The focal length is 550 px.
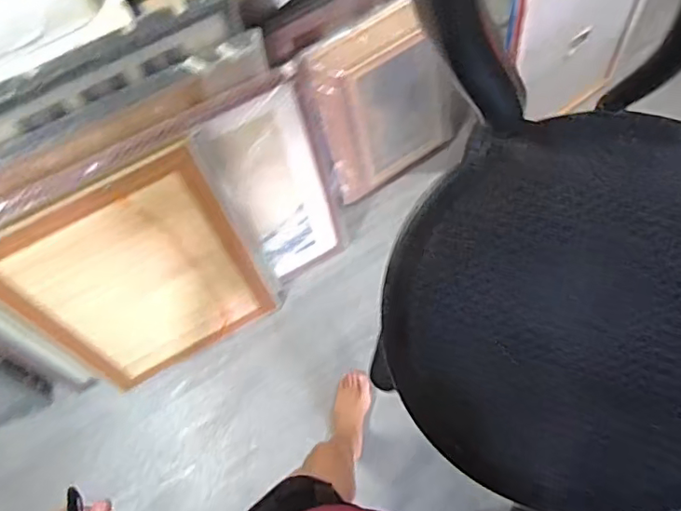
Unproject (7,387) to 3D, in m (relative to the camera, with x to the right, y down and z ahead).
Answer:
(-0.830, 0.328, 1.366)

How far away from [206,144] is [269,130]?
5.66 inches

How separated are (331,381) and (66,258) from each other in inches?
28.79

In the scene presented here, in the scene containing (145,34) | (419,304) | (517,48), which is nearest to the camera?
(419,304)

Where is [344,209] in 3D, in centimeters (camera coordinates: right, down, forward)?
(1.0, -13.3, 156.7)

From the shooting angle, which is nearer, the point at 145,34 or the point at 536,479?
the point at 536,479

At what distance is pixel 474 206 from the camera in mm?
525

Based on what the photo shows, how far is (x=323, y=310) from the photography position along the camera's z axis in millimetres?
1499

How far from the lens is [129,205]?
3.370 feet

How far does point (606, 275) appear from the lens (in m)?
0.51

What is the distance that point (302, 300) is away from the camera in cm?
150.6

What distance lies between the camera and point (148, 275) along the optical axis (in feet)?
3.92

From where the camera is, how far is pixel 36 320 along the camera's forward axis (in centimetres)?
116.1

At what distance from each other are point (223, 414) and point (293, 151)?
0.72 meters

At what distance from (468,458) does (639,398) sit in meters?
0.17

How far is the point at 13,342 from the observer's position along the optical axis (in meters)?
1.24

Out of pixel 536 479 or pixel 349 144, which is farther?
pixel 349 144

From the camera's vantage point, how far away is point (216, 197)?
115.8 cm

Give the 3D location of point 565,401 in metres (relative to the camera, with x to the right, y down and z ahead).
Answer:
(0.217, 0.140, 0.535)

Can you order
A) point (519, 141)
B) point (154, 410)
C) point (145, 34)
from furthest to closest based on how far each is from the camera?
point (154, 410), point (145, 34), point (519, 141)

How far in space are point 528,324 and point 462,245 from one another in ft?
0.33

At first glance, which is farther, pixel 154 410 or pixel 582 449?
pixel 154 410

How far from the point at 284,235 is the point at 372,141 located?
354mm
